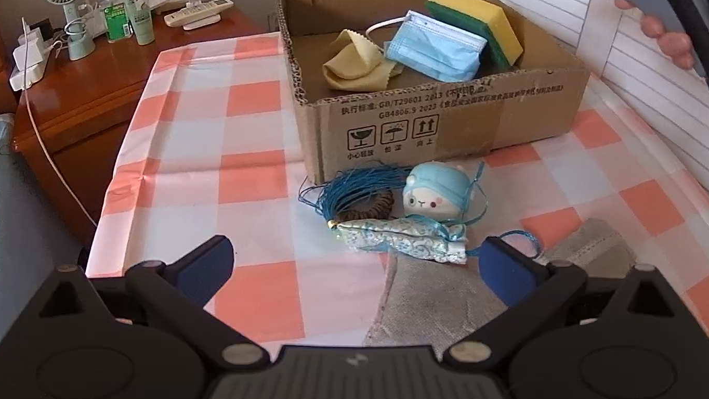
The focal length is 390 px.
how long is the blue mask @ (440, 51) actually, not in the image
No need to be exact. 9 cm
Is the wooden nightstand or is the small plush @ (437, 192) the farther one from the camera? The wooden nightstand
